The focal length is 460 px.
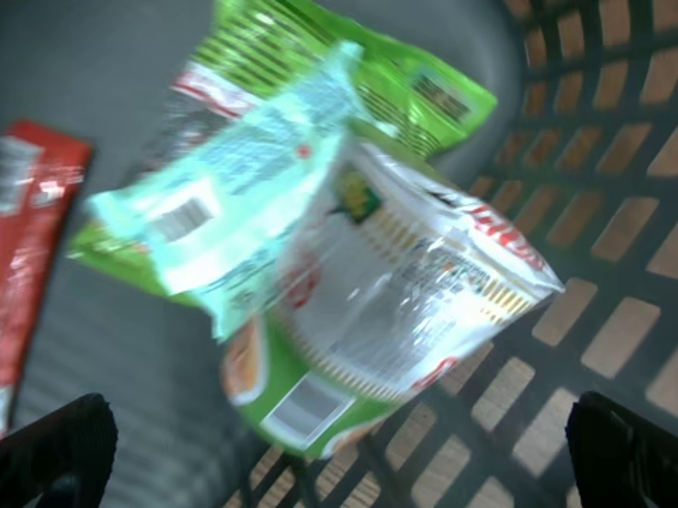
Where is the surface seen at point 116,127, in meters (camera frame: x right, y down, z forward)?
(-0.106, -0.060, 0.219)

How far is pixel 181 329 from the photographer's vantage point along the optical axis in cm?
24.5

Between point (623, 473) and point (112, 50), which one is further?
point (112, 50)

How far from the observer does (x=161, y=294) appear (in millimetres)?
234

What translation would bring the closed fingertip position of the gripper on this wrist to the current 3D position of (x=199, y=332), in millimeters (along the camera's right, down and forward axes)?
(-75, 8, 152)

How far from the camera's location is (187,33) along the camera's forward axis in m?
0.218

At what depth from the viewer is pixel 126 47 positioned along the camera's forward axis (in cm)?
21.4

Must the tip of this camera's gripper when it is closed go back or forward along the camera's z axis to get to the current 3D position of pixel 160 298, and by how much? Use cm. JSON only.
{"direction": "forward", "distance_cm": 14.4}

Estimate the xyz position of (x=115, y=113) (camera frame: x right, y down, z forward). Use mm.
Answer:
(-106, -67, 218)

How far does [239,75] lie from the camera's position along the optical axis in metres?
0.218

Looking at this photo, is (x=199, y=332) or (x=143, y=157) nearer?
(x=143, y=157)

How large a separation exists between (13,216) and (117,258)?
0.161 ft

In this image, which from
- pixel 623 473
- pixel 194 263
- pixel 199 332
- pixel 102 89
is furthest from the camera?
pixel 199 332

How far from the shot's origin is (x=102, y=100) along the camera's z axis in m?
0.216

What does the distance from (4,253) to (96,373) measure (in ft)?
0.242

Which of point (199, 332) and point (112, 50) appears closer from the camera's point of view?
point (112, 50)

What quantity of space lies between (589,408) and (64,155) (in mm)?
229

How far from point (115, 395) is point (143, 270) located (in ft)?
0.244

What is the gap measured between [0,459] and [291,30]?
204 mm

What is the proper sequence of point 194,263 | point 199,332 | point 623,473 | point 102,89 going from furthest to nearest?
1. point 199,332
2. point 102,89
3. point 194,263
4. point 623,473

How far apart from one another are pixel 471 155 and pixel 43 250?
8.88 inches

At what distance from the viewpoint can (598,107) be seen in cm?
20.6

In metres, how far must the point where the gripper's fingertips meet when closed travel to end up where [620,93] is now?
0.190

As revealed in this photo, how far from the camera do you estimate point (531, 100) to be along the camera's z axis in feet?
0.816

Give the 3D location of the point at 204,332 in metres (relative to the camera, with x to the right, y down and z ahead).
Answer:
(-0.073, 0.042, 0.248)

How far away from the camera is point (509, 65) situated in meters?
0.253

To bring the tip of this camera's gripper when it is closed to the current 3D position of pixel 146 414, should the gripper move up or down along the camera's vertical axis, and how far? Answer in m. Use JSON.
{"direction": "down", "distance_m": 0.054}
